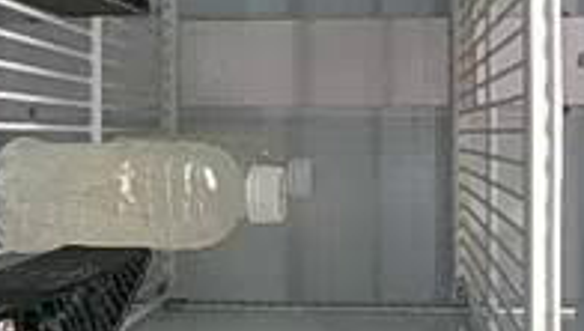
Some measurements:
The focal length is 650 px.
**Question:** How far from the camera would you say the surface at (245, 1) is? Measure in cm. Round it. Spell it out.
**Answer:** Sixty-five centimetres.

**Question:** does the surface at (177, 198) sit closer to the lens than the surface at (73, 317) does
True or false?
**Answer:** False.

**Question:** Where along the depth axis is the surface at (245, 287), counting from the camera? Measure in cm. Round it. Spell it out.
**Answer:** Sixty-six centimetres.

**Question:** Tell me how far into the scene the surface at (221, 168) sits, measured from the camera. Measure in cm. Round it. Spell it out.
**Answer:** Thirty-six centimetres.

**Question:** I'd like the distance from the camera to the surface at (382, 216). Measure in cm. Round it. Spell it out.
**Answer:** Sixty-four centimetres.

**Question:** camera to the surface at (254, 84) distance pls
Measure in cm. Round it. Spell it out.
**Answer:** Sixty-three centimetres.

